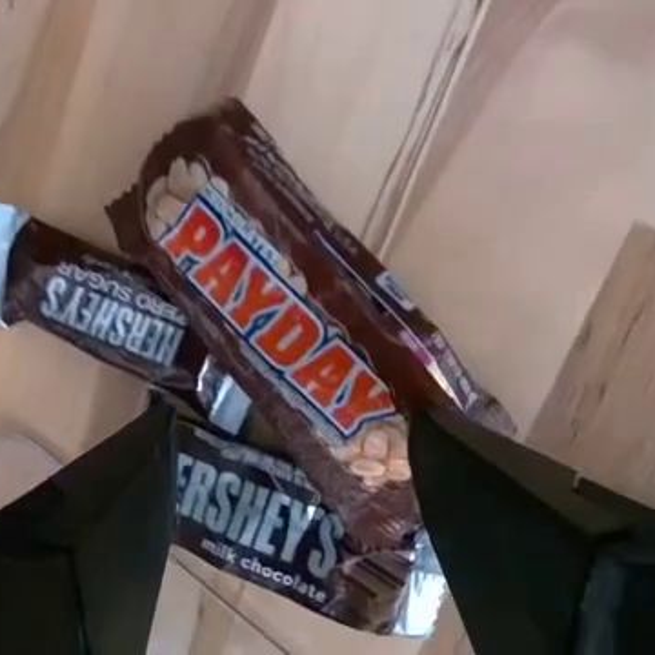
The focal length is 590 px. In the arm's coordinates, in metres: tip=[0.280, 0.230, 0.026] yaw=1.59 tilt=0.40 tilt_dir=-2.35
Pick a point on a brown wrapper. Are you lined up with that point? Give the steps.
Brown wrapper: pixel (310, 324)
Going straight down, the gripper lands at: (318, 409)
Error right in the image ≈ -0.002 m
Error up in the image ≈ 0.018 m
Image right, in the arm's axes = (cos(yaw), sin(yaw)) = (cos(1.59), sin(1.59)) = (-0.019, 1.000)
Image up, in the arm's axes = (-sin(yaw), cos(yaw)) = (-1.000, -0.019)
Move = error right · image right + error up · image up = -0.002 · (-0.019, 1.000) + 0.018 · (-1.000, -0.019) = (-0.018, -0.002) m
Goal = tip + move = (0.280, 0.230) + (-0.018, -0.002) = (0.262, 0.228) m
Distance to move = √((-0.018)² + (-0.002)²) = 0.018 m
Lined up (within 0.02 m)? 0.018 < 0.02, so yes
